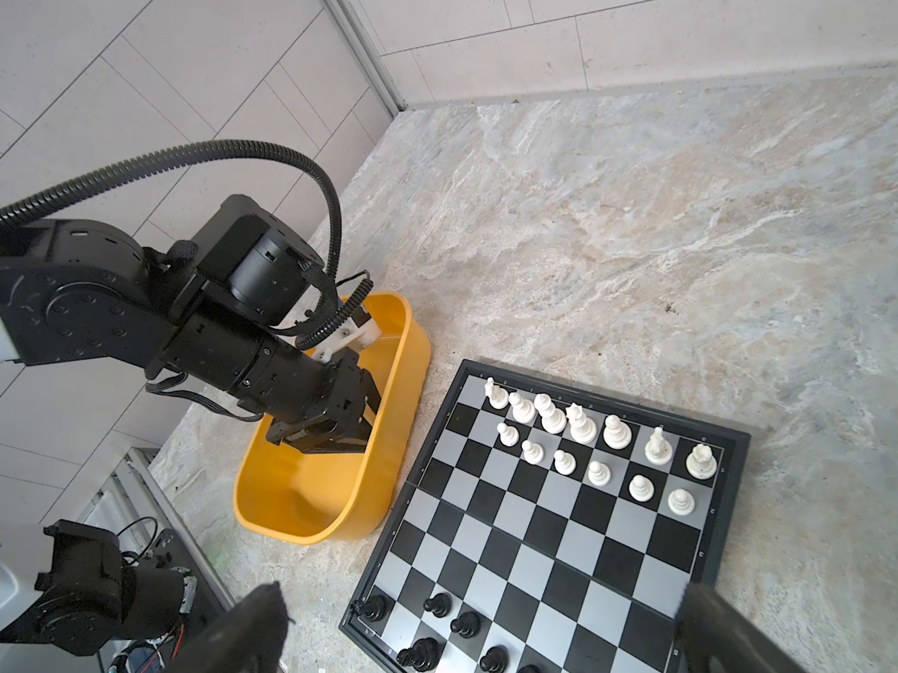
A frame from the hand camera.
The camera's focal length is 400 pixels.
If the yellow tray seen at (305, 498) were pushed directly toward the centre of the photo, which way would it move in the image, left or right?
right
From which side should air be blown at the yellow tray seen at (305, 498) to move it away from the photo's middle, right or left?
right
